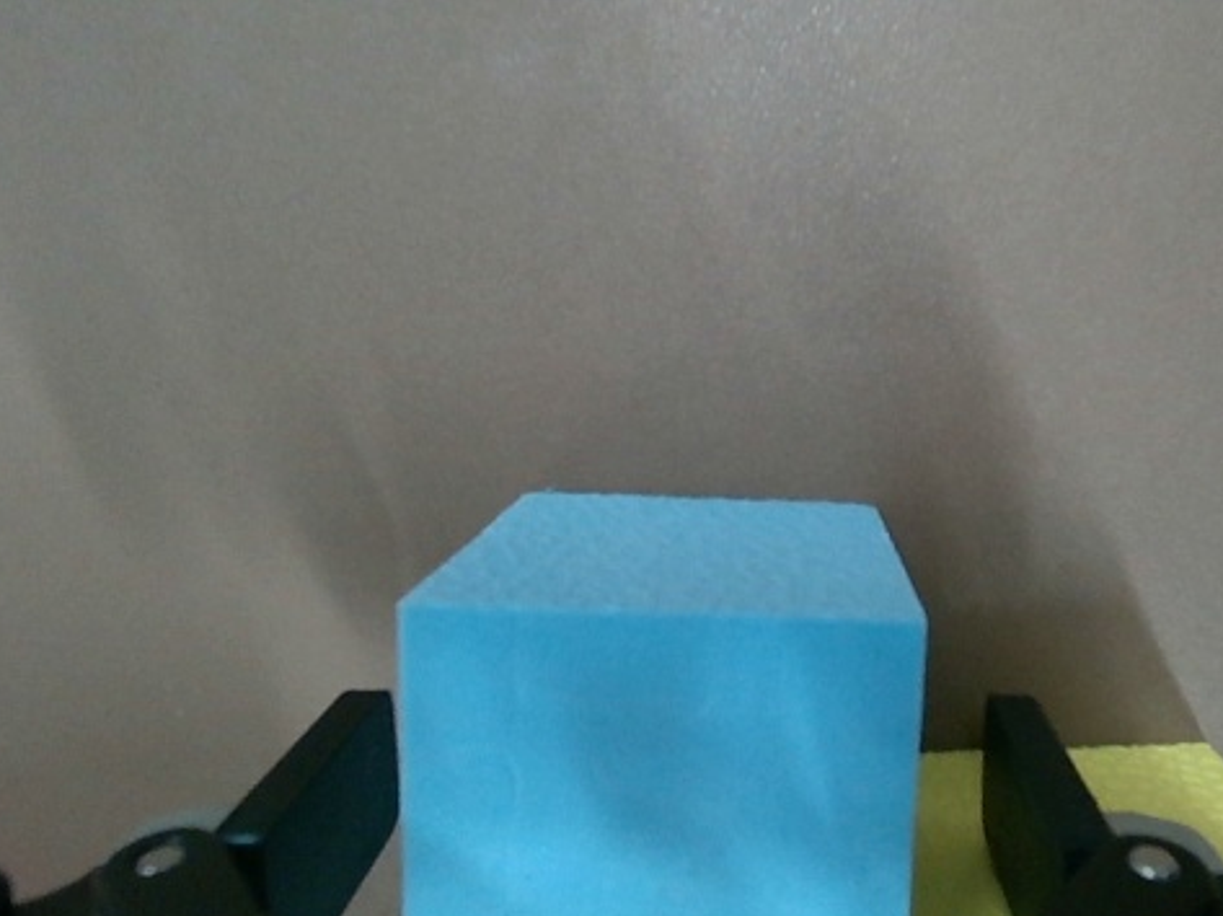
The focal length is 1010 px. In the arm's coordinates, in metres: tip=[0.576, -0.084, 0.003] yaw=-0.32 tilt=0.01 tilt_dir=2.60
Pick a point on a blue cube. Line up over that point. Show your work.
Blue cube: at (660, 762)
Going straight down, the gripper lands at: (689, 760)
Offset right in the image: about 0.001 m
Offset up in the image: about 0.023 m
Image right, in the arm's axes = (cos(yaw), sin(yaw)) = (cos(-0.32), sin(-0.32)) = (0.949, -0.315)
Image up, in the arm's axes = (-sin(yaw), cos(yaw)) = (0.315, 0.949)
Move = offset right * image right + offset up * image up = 0.001 * (0.949, -0.315) + 0.023 * (0.315, 0.949) = (0.008, 0.022) m
Target = tip + move = (0.576, -0.084) + (0.008, 0.022) = (0.584, -0.062) m
Length of the move = sqrt(0.008^2 + 0.022^2) = 0.023 m
Already lined up (within 0.02 m)? 0.023 >= 0.02, so no
